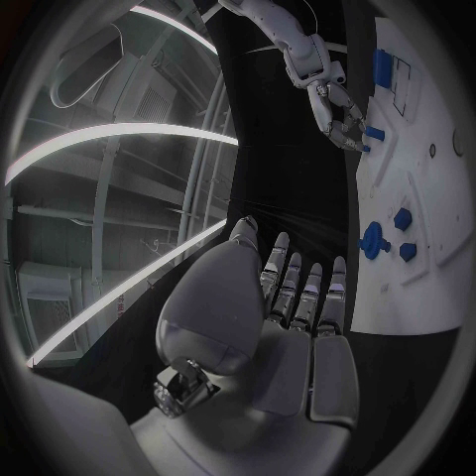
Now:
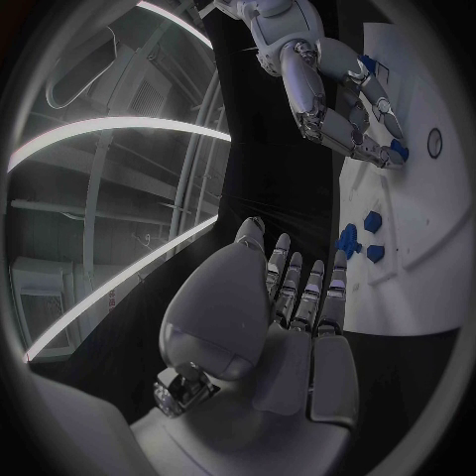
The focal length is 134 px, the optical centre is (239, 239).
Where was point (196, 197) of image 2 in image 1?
[204, 202]
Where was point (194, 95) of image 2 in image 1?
[200, 101]
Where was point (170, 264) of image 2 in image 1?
[179, 270]
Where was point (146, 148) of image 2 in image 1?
[153, 154]
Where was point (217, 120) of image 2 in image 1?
[223, 124]
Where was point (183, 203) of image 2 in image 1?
[191, 208]
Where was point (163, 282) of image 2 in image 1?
[172, 287]
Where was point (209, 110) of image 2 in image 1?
[215, 115]
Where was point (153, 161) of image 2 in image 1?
[160, 166]
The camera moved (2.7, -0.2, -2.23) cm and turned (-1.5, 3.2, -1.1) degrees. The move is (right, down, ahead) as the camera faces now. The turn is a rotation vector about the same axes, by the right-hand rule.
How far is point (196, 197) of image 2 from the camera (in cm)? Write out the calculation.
In image 1: (204, 202)
Lens distortion: too large to triangulate
Estimated depth ≈ 263.9 cm
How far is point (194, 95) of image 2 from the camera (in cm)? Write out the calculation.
In image 1: (200, 101)
Lens distortion: too large to triangulate
Estimated depth ≈ 219.9 cm
